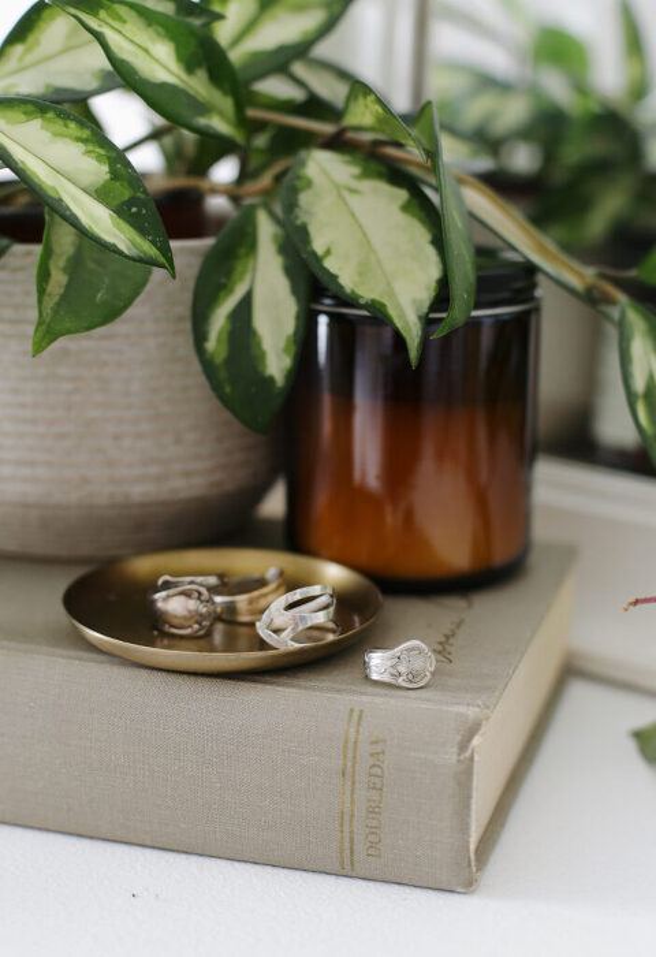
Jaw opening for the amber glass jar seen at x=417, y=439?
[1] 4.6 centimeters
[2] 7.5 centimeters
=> [2] 7.5 centimeters
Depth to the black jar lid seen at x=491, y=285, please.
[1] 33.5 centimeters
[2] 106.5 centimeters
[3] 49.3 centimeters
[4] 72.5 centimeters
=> [3] 49.3 centimeters
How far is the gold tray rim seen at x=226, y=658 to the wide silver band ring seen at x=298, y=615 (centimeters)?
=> 2.7 centimeters
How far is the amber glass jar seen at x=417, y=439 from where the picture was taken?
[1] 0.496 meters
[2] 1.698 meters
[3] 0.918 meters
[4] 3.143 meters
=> [1] 0.496 meters
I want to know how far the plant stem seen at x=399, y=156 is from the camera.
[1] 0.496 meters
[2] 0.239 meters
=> [1] 0.496 meters
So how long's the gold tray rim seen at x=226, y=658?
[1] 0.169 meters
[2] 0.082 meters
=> [2] 0.082 meters
